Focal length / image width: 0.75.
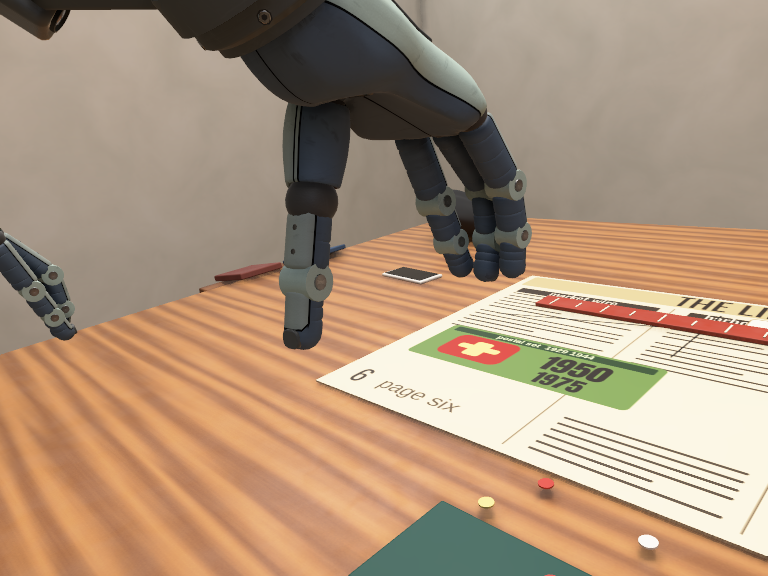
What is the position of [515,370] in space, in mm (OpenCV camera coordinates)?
(194, 122, 859)

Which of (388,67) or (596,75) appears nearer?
(388,67)

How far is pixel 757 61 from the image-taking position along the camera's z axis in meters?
2.26

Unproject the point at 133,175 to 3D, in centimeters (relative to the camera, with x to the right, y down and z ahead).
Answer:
(-100.5, -45.1, 233.4)

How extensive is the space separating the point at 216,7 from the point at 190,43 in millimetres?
2584

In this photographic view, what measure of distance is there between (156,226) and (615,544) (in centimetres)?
228.2

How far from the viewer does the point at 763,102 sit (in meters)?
2.29

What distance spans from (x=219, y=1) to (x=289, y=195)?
7.1 centimetres

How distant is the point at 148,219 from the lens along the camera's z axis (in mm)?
2398

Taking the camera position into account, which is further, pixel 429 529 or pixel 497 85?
pixel 497 85

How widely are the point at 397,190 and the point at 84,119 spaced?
5.570 feet

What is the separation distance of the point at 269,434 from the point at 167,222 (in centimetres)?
190.8

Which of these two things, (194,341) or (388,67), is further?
(194,341)

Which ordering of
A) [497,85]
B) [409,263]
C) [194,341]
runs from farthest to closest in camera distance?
[497,85] > [409,263] > [194,341]

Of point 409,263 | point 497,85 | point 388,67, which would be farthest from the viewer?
point 497,85

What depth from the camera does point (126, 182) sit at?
2319 mm

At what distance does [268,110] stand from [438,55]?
2.70m

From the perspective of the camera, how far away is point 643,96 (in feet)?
8.52

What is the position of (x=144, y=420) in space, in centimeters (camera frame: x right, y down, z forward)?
(-35.0, 19.4, 85.1)

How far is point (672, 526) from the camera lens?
52.9 centimetres

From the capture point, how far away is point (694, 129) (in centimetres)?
248.8

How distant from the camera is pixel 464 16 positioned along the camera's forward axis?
313.2 cm

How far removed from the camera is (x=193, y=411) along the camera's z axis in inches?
33.90
